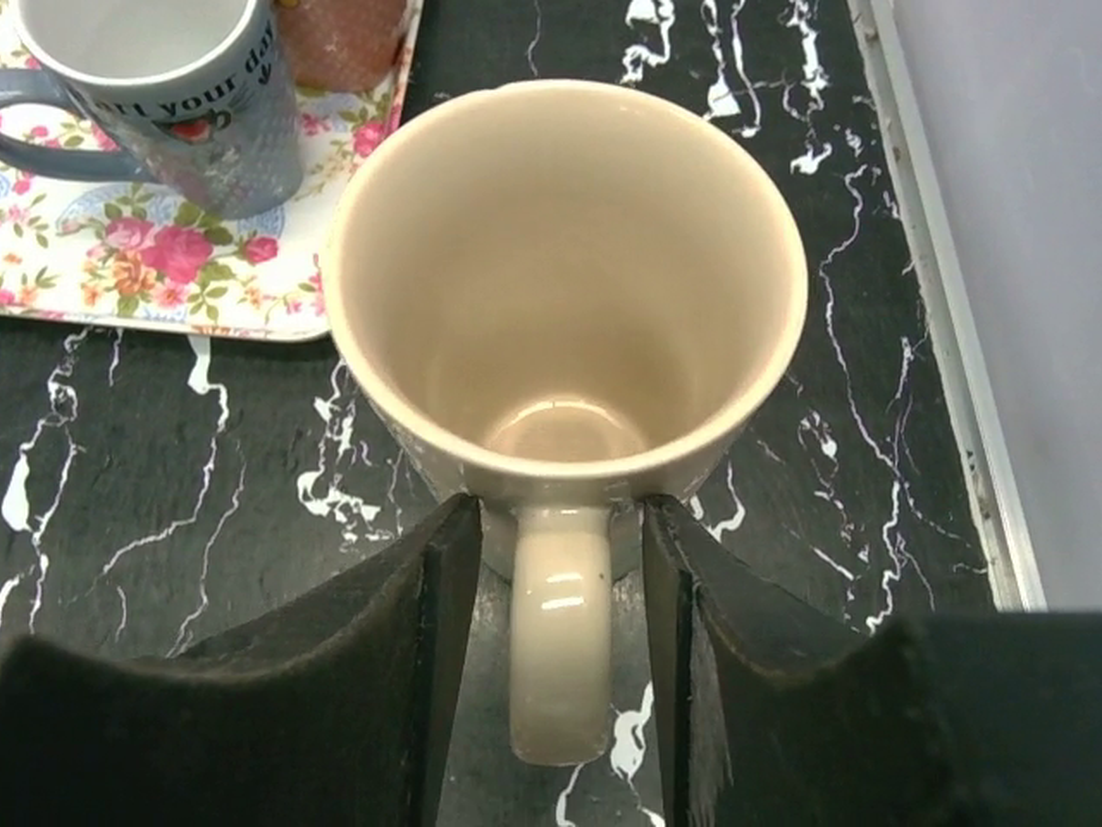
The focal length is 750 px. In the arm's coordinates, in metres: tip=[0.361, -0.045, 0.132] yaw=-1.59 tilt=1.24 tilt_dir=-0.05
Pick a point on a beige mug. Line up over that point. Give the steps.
Beige mug: at (565, 262)
Spot straight below the gripper: (556, 509)
Gap right in the image ≈ 0.002 m
Gap up in the image ≈ 0.061 m
Image right, in the arm's axes = (cos(yaw), sin(yaw)) = (cos(-1.59), sin(-1.59)) = (-0.019, -1.000)
Image up, in the arm's axes = (-sin(yaw), cos(yaw)) = (1.000, -0.019)
Move = gap right × image right + gap up × image up = 0.002 × (-0.019, -1.000) + 0.061 × (1.000, -0.019) = (0.061, -0.003) m
Goal = tip + move = (0.361, -0.045) + (0.061, -0.003) = (0.422, -0.048) m
Distance to move = √(0.061² + (-0.003)²) = 0.061 m
Lined up to begin with (within 0.02 m)? 0.061 ≥ 0.02, so no
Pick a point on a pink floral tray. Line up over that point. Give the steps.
Pink floral tray: at (2, 242)
Spot straight below the gripper: (556, 509)
Gap right in the image ≈ -0.209 m
Gap up in the image ≈ 0.130 m
Image right, in the arm's axes = (cos(yaw), sin(yaw)) = (cos(-1.59), sin(-1.59)) = (-0.019, -1.000)
Image up, in the arm's axes = (-sin(yaw), cos(yaw)) = (1.000, -0.019)
Move = gap right × image right + gap up × image up = -0.209 × (-0.019, -1.000) + 0.130 × (1.000, -0.019) = (0.134, 0.207) m
Goal = tip + move = (0.361, -0.045) + (0.134, 0.207) = (0.495, 0.162) m
Distance to move = √(0.134² + 0.207²) = 0.247 m
Lined up to begin with (within 0.02 m)? 0.247 ≥ 0.02, so no
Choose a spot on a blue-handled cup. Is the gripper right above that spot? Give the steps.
Blue-handled cup: at (166, 68)
Spot straight below the gripper: (556, 509)
Gap right in the image ≈ -0.120 m
Gap up in the image ≈ 0.148 m
Image right, in the arm's axes = (cos(yaw), sin(yaw)) = (cos(-1.59), sin(-1.59)) = (-0.019, -1.000)
Image up, in the arm's axes = (-sin(yaw), cos(yaw)) = (1.000, -0.019)
Move = gap right × image right + gap up × image up = -0.120 × (-0.019, -1.000) + 0.148 × (1.000, -0.019) = (0.150, 0.117) m
Goal = tip + move = (0.361, -0.045) + (0.150, 0.117) = (0.511, 0.072) m
Distance to move = √(0.150² + 0.117²) = 0.190 m
Lined up (within 0.02 m)? 0.190 ≥ 0.02, so no
